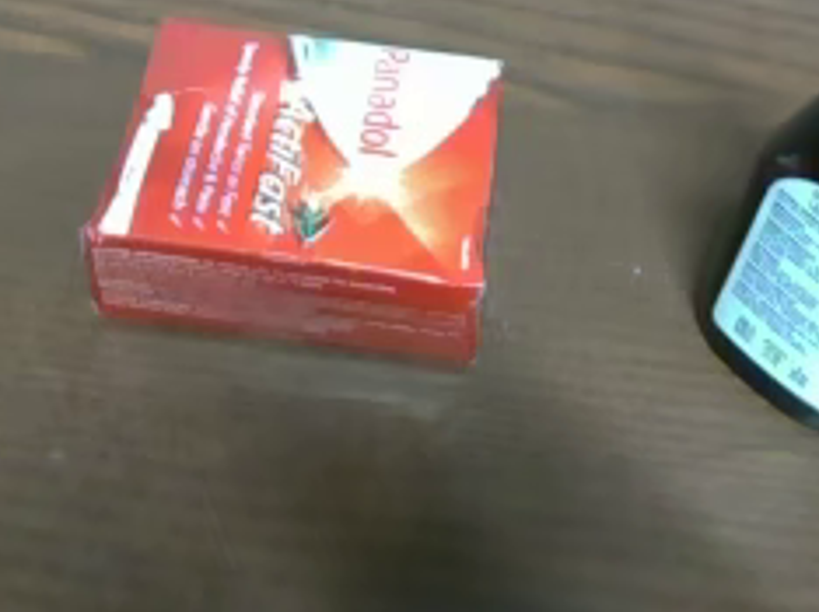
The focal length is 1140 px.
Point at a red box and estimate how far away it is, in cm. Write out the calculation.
Location: (292, 222)
Endpoints: (119, 164), (483, 212)
Apparent span = √((483 − 119)² + (212 − 164)²) = 367 px
True span ≈ 8.0 cm
Distance from the camera = focal length × true span ÷ apparent span = 1140 × 8.0 ÷ 367 = 24.9 cm
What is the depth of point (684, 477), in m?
0.24
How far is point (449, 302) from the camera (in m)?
0.24
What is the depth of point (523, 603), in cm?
22.4
